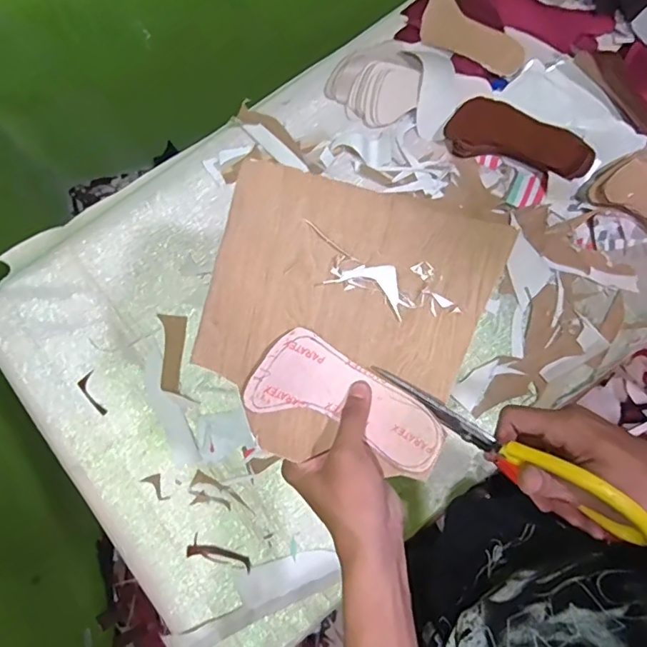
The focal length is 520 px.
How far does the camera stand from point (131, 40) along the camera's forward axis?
4.004ft

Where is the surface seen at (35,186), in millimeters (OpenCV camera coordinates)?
(-779, -370, 1394)

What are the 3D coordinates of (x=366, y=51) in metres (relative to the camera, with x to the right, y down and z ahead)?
(0.064, -0.404, 0.766)

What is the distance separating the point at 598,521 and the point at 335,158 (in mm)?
571

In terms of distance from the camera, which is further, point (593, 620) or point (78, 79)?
point (78, 79)

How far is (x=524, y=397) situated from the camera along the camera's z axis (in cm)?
66.8

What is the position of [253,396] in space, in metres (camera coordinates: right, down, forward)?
(-0.052, 0.054, 0.383)

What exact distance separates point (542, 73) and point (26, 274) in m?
0.77

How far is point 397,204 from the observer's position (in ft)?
1.38

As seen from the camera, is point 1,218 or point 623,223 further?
point 1,218

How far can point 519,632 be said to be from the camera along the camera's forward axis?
1.096 ft

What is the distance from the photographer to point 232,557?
63.5 cm

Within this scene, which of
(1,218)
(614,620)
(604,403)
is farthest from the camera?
(604,403)

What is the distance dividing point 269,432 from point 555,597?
0.23m

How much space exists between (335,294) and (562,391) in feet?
1.33

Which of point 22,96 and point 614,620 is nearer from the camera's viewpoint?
point 614,620

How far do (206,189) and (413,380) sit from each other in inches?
18.75

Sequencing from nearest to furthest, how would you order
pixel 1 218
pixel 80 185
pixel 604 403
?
pixel 1 218, pixel 604 403, pixel 80 185

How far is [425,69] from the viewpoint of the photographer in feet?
2.46

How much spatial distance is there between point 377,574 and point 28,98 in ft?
4.32

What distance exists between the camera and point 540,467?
337 millimetres

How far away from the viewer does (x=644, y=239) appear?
70.7 centimetres

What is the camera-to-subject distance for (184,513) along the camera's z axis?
64.4 centimetres
